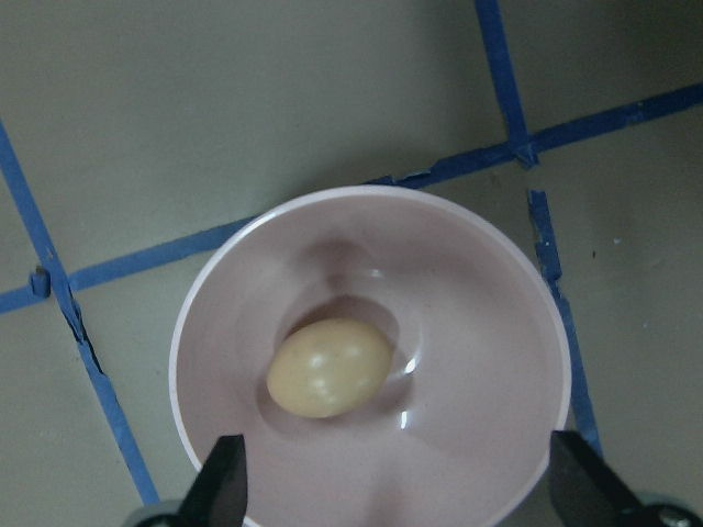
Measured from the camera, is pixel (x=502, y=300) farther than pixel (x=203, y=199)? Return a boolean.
false
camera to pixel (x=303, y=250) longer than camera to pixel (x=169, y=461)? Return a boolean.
false
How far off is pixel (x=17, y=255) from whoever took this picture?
about 25.3 centimetres
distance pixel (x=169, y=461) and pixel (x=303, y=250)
about 14.5 centimetres
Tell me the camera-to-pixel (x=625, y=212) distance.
about 24.2 centimetres
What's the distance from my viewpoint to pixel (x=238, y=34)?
about 23.0 centimetres
